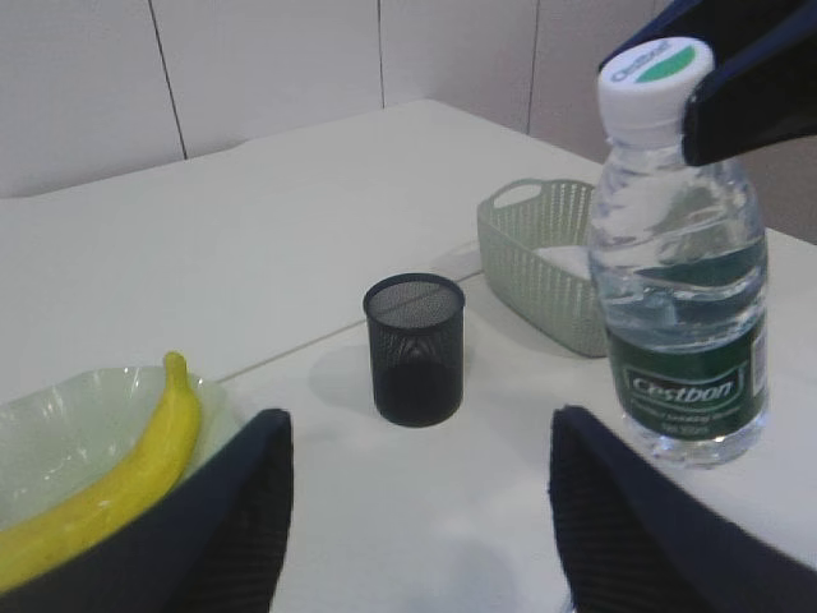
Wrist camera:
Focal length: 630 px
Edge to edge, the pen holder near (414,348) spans 0.08 metres.
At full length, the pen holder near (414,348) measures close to 0.13 metres.
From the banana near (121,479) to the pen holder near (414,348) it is 0.23 metres.
